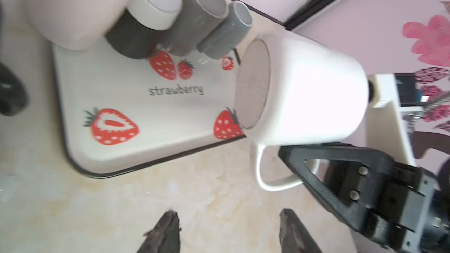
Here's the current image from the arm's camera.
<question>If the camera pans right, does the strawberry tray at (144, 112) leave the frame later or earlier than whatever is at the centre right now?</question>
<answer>earlier</answer>
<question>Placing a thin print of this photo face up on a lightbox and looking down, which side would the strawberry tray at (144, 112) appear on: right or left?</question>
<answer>left</answer>
